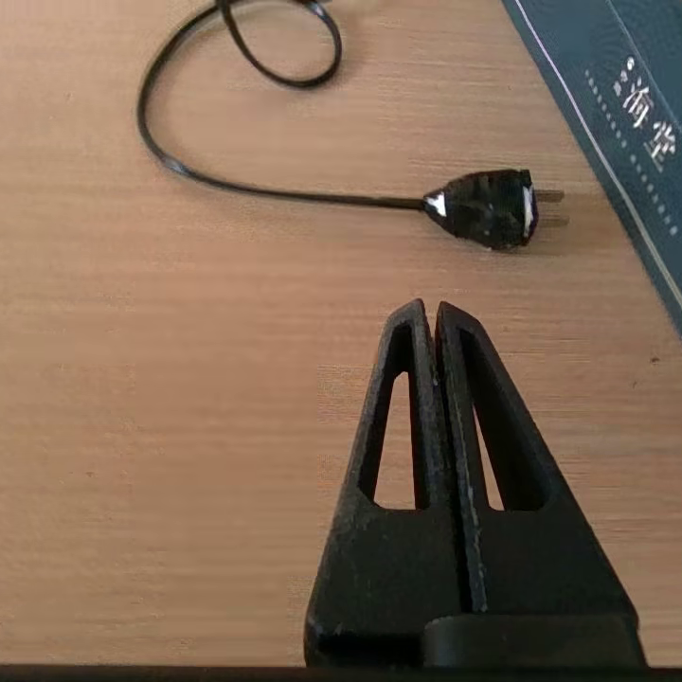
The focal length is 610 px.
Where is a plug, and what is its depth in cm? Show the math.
Pixel: (485, 206)
Endpoints: (454, 180), (534, 231)
Size in the image = √((534 - 454)² + (231 - 180)²) = 95 px
True size ≈ 3.6 cm
Depth = focal length × true size / size in the image = 610 × 3.6 / 95 = 23.1 cm
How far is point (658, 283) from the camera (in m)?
0.247
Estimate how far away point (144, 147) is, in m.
0.253
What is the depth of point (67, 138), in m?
0.251
